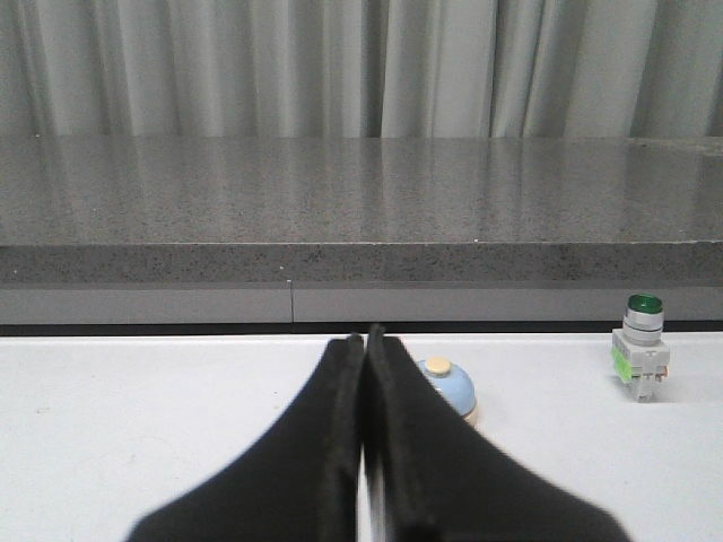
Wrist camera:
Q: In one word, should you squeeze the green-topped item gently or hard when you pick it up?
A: Gently
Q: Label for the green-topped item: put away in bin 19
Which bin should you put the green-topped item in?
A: bin 19
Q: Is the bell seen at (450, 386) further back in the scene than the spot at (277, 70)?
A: no
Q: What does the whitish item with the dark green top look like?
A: a small bottle-like container
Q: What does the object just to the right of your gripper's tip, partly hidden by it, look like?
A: a pale-blue domed bell
